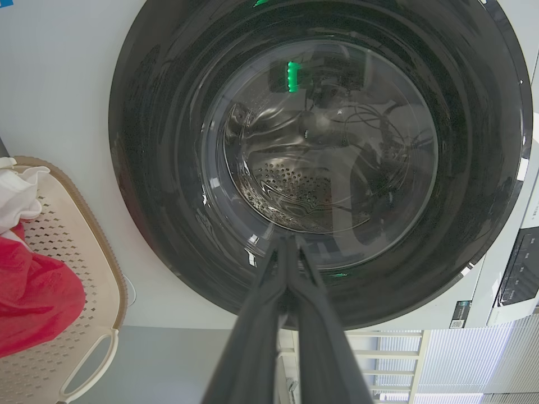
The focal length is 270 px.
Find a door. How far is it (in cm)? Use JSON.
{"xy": [160, 168], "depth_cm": 31.4}
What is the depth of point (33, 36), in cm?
29.2
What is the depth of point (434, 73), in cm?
26.4
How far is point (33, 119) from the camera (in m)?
0.338
